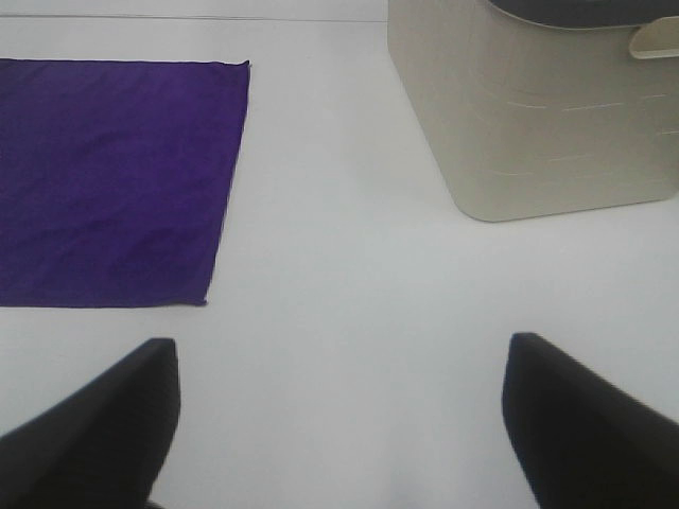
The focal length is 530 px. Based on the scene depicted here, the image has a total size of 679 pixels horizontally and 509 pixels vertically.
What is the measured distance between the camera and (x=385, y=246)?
44.8 centimetres

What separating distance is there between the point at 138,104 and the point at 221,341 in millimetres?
299

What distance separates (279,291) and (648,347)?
0.913 ft

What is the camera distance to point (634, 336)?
0.40 m

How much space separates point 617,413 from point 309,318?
1.064ft

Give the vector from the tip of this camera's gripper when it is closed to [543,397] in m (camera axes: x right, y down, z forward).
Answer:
(0.038, -0.001, -0.019)

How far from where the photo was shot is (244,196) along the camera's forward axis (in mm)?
480

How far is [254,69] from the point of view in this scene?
613mm

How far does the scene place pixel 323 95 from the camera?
58.7cm

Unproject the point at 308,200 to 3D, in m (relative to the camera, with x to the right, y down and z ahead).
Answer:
(-0.029, -0.032, 0.480)

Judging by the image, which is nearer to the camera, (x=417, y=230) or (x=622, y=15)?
(x=622, y=15)

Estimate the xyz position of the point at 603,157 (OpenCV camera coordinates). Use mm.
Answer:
(208, -62, 423)

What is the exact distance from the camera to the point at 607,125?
39.2 cm

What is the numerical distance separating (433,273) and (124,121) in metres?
0.34

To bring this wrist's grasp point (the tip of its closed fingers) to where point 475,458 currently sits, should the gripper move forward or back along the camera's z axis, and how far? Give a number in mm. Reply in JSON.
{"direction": "forward", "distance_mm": 217}

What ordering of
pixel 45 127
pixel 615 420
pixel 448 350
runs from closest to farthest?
pixel 615 420 < pixel 448 350 < pixel 45 127

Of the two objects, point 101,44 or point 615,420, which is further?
point 101,44

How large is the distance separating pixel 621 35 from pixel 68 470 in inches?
14.16

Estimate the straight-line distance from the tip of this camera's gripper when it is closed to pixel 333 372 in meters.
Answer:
0.26

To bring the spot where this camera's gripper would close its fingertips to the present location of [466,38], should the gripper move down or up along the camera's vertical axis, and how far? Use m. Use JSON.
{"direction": "up", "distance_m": 0.173}

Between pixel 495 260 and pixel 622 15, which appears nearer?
pixel 622 15

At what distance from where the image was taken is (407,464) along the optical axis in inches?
13.11

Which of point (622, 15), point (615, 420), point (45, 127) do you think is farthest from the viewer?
point (45, 127)

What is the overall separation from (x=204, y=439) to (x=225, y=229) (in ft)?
0.58

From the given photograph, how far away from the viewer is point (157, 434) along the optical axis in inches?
4.18

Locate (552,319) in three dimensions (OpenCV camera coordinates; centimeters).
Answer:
(16.2, 6.4, 40.7)

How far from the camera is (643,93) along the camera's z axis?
1.216ft
